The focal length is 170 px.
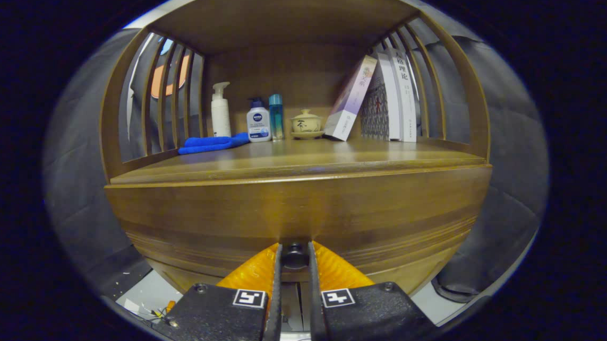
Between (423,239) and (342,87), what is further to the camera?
(342,87)

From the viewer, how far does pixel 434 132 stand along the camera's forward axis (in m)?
0.26

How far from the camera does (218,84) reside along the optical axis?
0.35m

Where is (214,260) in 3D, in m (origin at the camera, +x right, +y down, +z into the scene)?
(-0.093, 0.109, 0.138)

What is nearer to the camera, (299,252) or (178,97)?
(299,252)

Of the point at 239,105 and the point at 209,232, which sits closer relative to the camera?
the point at 209,232

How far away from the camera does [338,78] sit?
42.4cm

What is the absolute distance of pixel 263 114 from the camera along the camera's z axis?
1.348 feet

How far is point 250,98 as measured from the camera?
0.43m

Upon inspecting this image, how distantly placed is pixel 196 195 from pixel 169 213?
0.05m

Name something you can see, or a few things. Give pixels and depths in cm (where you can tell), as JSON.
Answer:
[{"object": "lidded cup", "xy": [306, 123], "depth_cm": 38.5}, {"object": "blue cloth", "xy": [211, 143], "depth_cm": 32.3}, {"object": "drawer", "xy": [296, 217], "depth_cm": 12.7}, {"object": "white pump bottle", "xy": [221, 111], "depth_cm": 36.8}, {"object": "countertop", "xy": [323, 156]}, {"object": "small white bottle", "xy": [258, 122], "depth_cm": 41.6}]

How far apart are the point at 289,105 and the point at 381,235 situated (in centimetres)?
43.1

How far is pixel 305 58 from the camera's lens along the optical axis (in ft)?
1.31

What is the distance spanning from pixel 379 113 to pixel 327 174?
0.31 metres

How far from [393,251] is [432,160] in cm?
11.3

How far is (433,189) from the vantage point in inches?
4.96

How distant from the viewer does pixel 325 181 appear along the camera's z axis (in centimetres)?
12.0

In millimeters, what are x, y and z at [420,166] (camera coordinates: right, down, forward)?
(104, -5, 125)
